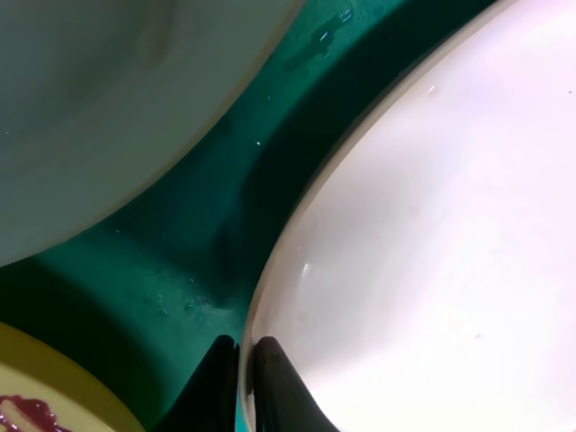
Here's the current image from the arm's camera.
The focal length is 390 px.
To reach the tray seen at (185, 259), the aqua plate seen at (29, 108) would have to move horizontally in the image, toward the right.
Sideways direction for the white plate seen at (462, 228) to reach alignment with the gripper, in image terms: left.
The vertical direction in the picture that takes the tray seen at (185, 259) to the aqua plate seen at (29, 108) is up.
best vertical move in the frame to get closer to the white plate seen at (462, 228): up
